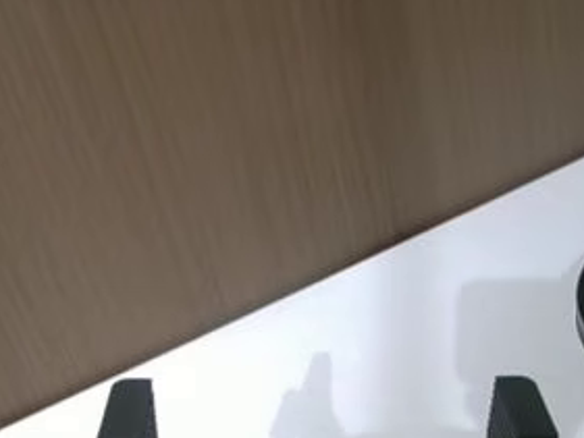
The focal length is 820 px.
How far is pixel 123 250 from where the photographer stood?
0.39 meters

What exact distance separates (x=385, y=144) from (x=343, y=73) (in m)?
0.05

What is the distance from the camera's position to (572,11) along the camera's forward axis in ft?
1.51

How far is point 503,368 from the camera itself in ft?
1.16

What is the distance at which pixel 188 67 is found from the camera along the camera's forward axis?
0.37m

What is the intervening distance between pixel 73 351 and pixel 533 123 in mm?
286

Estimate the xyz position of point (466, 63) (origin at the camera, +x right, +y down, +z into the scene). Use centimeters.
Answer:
(9.3, -8.3, 44.0)

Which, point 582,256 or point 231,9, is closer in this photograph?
point 231,9

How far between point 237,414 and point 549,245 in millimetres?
184

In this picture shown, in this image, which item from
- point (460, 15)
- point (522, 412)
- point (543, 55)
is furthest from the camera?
point (543, 55)

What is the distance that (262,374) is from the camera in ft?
1.27

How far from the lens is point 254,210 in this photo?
0.41 metres

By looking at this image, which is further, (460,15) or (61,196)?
(460,15)

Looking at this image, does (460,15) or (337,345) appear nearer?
(337,345)

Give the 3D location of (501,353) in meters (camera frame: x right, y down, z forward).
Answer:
(0.093, 0.060, 0.361)

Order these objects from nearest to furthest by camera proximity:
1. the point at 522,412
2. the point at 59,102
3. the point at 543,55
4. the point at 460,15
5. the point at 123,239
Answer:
the point at 522,412 < the point at 59,102 < the point at 123,239 < the point at 460,15 < the point at 543,55

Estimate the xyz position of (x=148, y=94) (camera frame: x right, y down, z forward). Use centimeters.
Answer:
(-6.4, -5.5, 36.6)

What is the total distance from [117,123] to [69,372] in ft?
0.41

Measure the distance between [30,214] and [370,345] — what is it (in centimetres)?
16.7

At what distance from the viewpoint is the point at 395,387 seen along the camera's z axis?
0.36 metres

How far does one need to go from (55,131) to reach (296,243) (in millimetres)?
140

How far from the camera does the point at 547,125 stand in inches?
19.00

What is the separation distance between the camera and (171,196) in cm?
38.9
